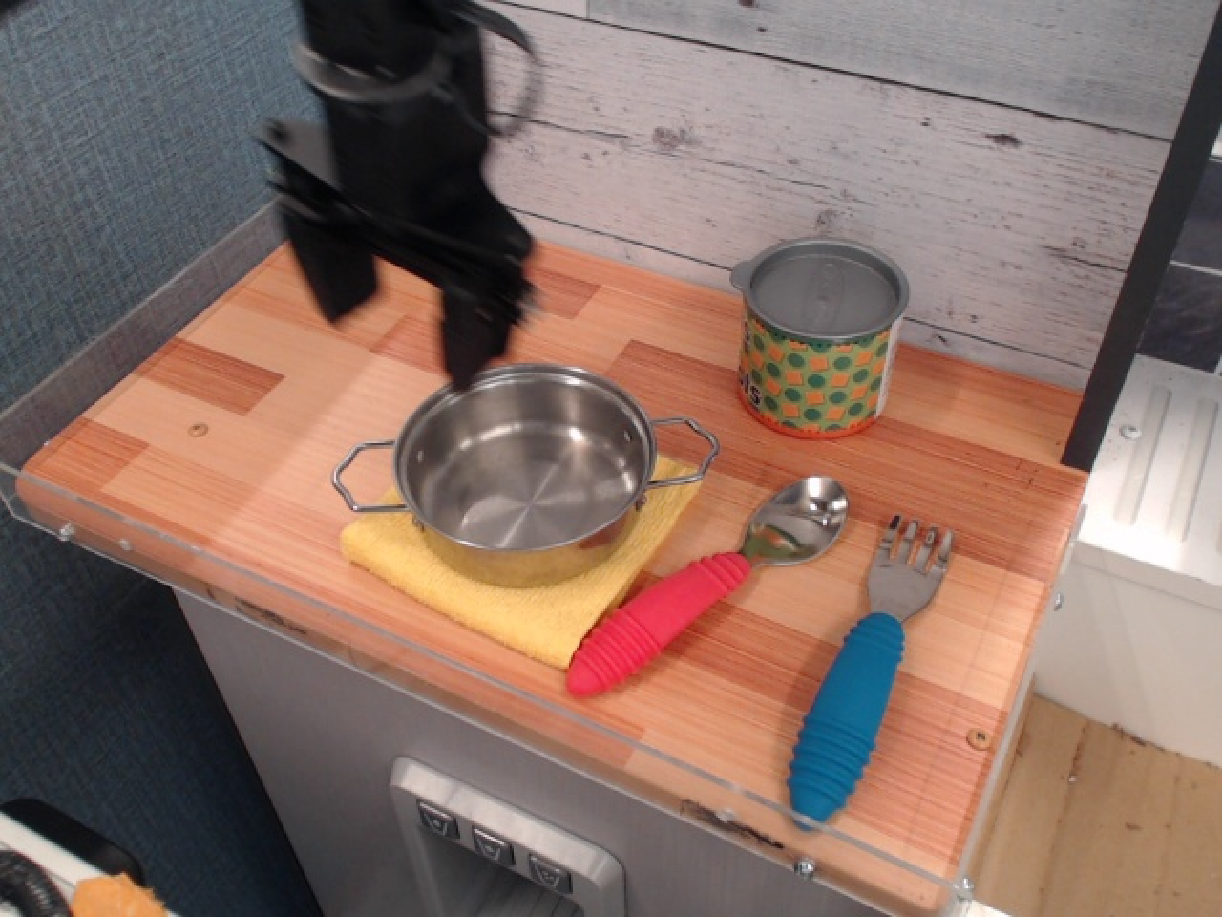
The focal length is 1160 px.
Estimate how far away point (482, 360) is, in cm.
39.8
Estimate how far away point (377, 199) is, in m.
0.352
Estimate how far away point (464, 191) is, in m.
0.361
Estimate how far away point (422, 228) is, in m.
0.351
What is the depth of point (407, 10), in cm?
30.8
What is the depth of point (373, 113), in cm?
31.8
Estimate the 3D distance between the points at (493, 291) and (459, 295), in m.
0.011
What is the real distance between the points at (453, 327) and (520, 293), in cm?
2.6
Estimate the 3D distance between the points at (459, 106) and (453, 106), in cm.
0.3
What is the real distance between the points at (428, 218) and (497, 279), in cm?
2.8
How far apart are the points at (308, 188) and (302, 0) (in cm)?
8.0
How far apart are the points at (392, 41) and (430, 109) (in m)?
0.032
